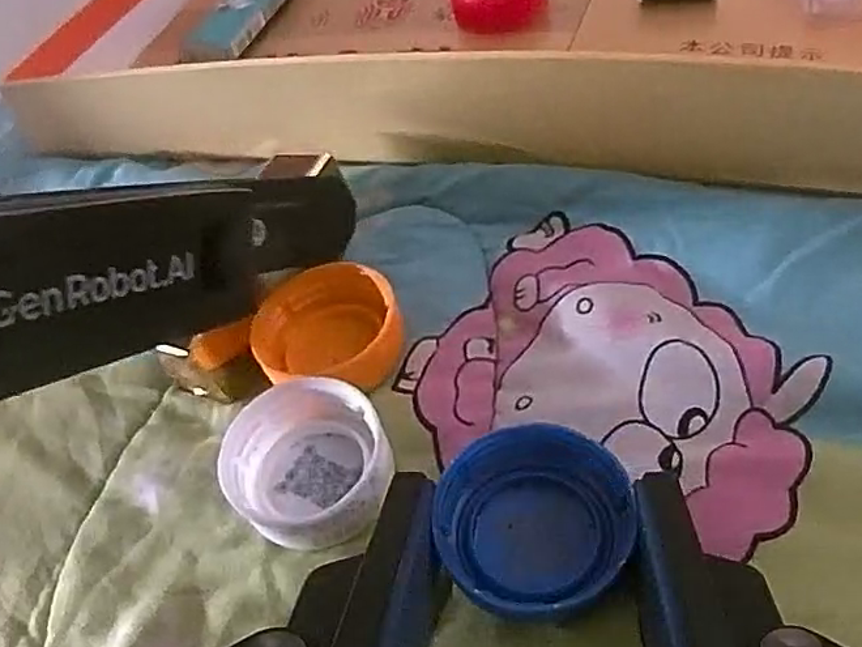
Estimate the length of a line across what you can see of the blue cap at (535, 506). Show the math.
Physical span ≈ 2.9 cm
Edge pixels: (535, 425), (535, 618)
Apparent span = 618 - 425 = 193 px
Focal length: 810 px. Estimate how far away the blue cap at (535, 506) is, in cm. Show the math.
Depth = focal length × physical span / apparent span = 810 × 2.9 / 193 = 12.2 cm
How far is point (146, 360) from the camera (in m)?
0.170
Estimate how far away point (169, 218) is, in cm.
8.8
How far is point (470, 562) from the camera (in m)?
0.116
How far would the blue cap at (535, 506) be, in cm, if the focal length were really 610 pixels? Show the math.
Depth = focal length × physical span / apparent span = 610 × 2.9 / 193 = 9.2 cm
